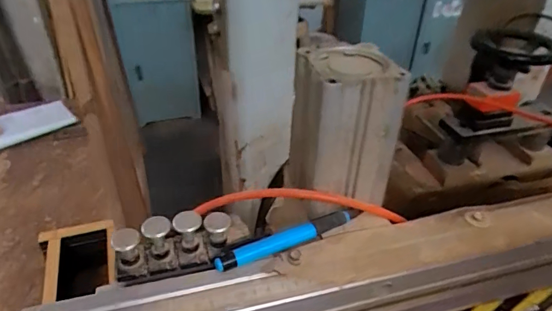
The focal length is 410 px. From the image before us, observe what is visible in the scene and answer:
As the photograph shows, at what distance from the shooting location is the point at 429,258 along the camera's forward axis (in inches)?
12.30

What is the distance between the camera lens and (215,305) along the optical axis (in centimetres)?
28.4

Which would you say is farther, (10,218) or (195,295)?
(10,218)

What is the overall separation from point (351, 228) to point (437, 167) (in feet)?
1.528

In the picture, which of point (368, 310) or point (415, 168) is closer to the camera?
point (368, 310)

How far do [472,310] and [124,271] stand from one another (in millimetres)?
310

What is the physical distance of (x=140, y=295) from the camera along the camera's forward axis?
279 millimetres

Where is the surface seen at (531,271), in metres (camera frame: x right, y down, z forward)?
(0.234, 0.106, 0.379)

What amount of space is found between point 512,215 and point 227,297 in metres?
0.242

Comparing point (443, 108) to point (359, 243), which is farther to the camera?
point (443, 108)

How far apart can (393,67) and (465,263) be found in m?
0.166

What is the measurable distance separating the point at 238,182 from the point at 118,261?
71.4 cm

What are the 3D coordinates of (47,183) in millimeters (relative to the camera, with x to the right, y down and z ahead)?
(-774, 93, 1403)

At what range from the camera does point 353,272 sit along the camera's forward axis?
0.299 metres

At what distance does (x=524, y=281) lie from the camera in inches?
15.15

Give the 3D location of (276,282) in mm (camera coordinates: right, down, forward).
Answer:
(1, 90, 293)

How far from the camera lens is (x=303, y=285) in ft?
0.967

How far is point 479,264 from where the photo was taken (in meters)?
0.337

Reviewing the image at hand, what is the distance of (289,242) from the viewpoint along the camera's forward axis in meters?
0.308

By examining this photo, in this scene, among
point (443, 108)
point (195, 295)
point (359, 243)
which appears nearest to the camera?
point (195, 295)

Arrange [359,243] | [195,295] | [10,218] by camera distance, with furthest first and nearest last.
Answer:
[10,218] > [359,243] > [195,295]

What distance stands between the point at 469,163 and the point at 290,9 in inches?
16.26

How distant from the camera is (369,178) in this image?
0.326 m
